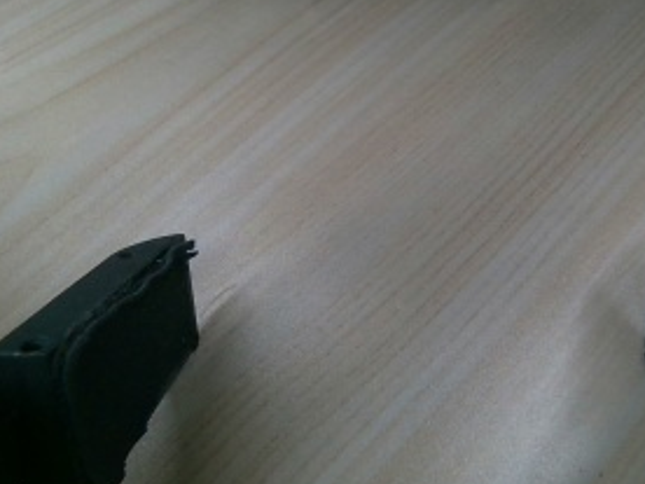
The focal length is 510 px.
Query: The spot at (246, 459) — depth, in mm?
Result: Approximately 92mm.
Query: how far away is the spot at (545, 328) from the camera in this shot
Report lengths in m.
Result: Maybe 0.097m.
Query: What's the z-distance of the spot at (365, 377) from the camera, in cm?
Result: Its depth is about 9.6cm.
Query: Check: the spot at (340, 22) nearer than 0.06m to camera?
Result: no
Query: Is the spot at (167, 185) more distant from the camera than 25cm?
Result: no
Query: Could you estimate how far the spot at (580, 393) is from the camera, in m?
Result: I'd say 0.091m.
